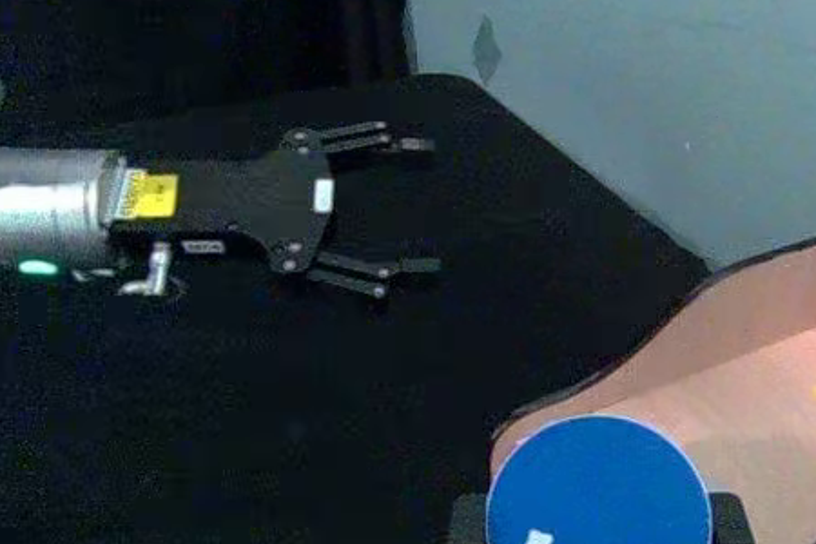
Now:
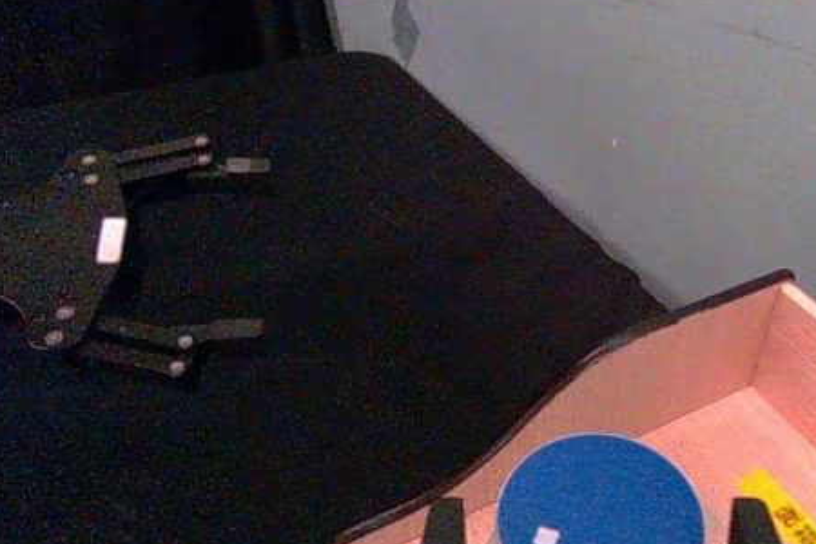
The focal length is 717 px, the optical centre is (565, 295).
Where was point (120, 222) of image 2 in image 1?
[329, 182]
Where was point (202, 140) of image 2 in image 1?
[381, 124]
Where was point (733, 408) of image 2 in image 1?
[808, 341]
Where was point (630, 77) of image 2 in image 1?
[704, 88]
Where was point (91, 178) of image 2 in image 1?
[303, 150]
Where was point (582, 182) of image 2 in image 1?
[655, 181]
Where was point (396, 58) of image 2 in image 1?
[475, 79]
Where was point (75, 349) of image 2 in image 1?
[304, 273]
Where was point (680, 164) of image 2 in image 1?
[748, 161]
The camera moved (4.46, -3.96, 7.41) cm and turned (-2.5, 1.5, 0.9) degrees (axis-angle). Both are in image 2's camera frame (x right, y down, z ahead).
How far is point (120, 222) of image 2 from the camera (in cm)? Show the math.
In image 1: (329, 182)
Lens distortion: small
With the camera's turn undone = (329, 182) rotated by (2.5, -1.5, -0.9) degrees = (304, 152)
Disparity in x = 304 - 120 = 184 px
Pixels from centre = 304 - 565 = -261 px
Depth = (focal length * move right - pixels from centre * move ahead) / disparity = (717 * 4.46 - (-261) * 7.41) / 184 = (3197.82 - (-1934.01)) / 184 = 5131.83 / 184 = 27.9 cm
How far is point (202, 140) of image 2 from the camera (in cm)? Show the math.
In image 1: (381, 124)
Lens distortion: small
With the camera's turn undone = (381, 124) rotated by (2.5, -1.5, -0.9) degrees = (356, 92)
Disparity in x = 356 - 202 = 154 px
Pixels from centre = 356 - 565 = -209 px
Depth = (focal length * move right - pixels from centre * move ahead) / disparity = (717 * 4.46 - (-209) * 7.41) / 154 = (3197.82 - (-1548.69)) / 154 = 4746.51 / 154 = 30.8 cm
